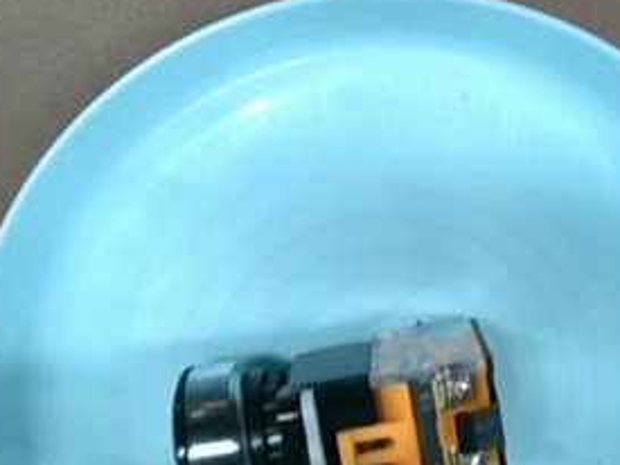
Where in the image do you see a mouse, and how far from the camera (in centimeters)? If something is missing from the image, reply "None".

None

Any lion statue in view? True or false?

false

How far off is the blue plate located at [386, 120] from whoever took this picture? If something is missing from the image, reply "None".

approx. 19.4cm

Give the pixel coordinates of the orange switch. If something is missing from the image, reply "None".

[346, 436]

